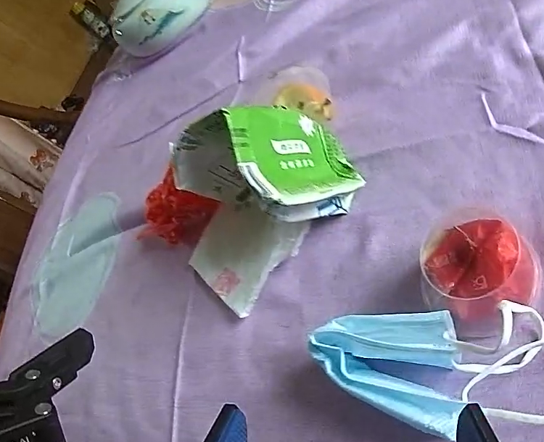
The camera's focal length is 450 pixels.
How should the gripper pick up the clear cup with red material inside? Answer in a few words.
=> Gently, by its sides, without squeezing hard.
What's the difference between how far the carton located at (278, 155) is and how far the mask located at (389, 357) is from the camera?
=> 0.050 metres
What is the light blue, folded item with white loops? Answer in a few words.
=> A disposable face mask.
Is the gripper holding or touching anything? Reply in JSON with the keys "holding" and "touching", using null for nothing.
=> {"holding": null, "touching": null}
